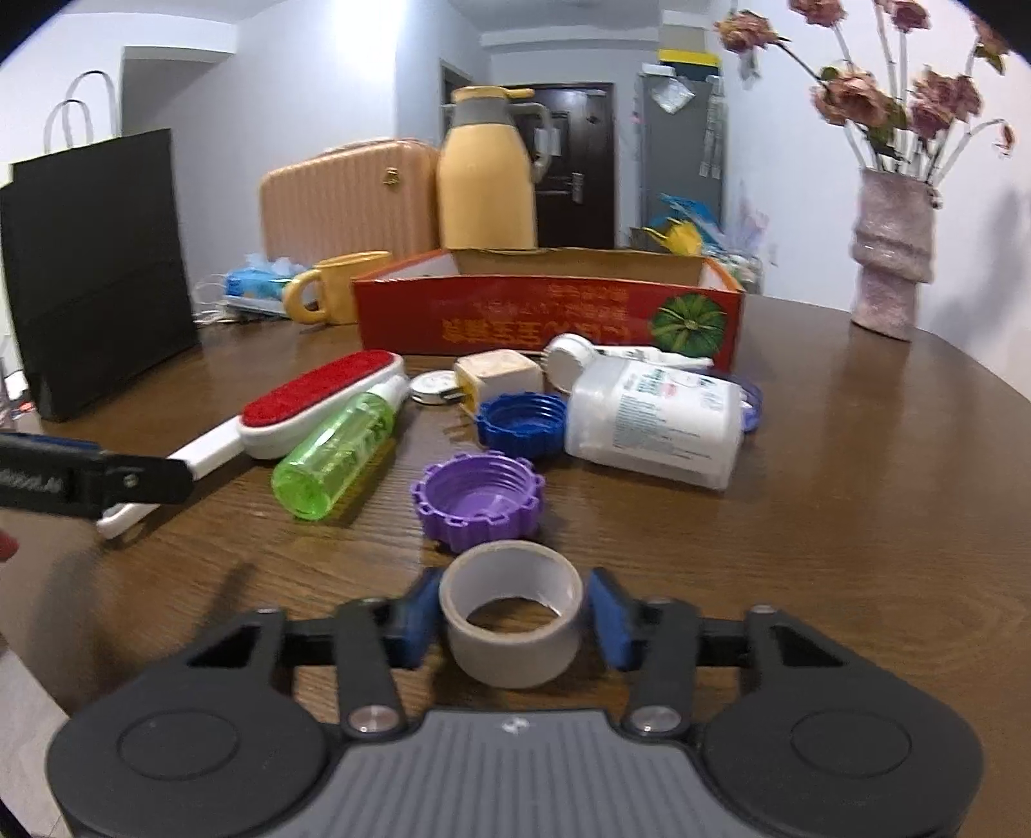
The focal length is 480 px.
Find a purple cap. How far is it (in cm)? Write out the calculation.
Pixel: (475, 496)
Endpoints: (417, 514), (544, 484)
Size in pixels = √((544 − 417)² + (514 − 484)²) = 130 px
Real size ≈ 5.3 cm
Depth = focal length × real size / size in pixels = 480 × 5.3 / 130 = 19.6 cm
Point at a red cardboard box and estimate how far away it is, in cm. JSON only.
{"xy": [548, 309], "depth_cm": 35.8}
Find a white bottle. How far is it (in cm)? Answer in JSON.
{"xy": [656, 415], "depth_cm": 21.4}
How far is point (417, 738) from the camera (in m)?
0.052
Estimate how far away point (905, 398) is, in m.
0.332
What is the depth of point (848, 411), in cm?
30.5
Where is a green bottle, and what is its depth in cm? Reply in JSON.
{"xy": [334, 445], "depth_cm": 22.4}
